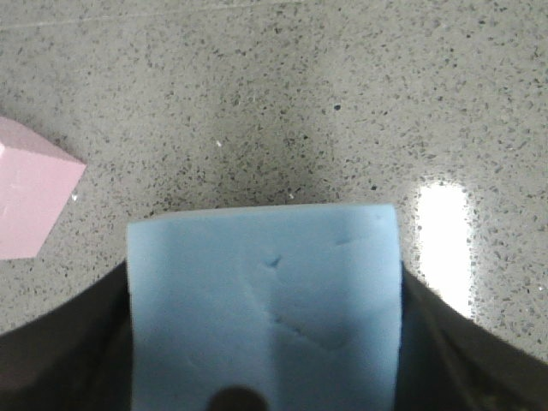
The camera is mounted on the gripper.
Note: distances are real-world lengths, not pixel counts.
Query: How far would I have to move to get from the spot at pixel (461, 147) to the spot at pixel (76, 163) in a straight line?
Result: around 21 centimetres
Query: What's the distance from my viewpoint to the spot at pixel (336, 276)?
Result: around 9 centimetres
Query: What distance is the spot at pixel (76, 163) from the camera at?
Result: around 24 centimetres
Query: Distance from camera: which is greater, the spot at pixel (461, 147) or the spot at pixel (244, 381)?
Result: the spot at pixel (461, 147)
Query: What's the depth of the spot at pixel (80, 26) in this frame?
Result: around 26 centimetres
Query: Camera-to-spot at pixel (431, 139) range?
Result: around 21 centimetres
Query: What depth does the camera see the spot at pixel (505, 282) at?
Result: around 20 centimetres
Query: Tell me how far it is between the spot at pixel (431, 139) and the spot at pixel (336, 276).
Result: around 15 centimetres
